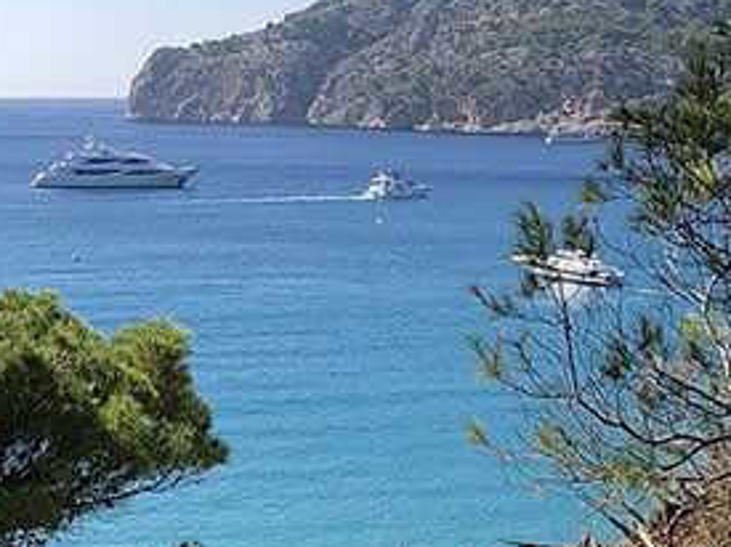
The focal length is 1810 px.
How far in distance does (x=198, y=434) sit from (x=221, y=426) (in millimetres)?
24397

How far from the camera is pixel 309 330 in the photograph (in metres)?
47.4

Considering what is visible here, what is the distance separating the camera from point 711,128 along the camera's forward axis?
812 centimetres

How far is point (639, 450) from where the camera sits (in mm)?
9263

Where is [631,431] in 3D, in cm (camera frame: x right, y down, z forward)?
(130, 79, 919)

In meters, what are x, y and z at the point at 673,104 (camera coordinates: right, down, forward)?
(1.36, -0.75, 8.44)

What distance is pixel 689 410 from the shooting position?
358 inches

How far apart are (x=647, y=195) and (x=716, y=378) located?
3.76ft

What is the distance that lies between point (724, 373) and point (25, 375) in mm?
3905

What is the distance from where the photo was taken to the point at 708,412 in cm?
904

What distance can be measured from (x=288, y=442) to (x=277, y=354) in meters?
9.41

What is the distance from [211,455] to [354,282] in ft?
152

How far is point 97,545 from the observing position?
28239 mm

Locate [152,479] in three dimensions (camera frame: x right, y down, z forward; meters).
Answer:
(-1.32, 1.28, 11.18)

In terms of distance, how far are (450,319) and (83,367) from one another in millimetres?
39232

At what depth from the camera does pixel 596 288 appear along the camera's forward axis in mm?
9633

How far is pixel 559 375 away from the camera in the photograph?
33.4ft

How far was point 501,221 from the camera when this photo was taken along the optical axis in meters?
79.5
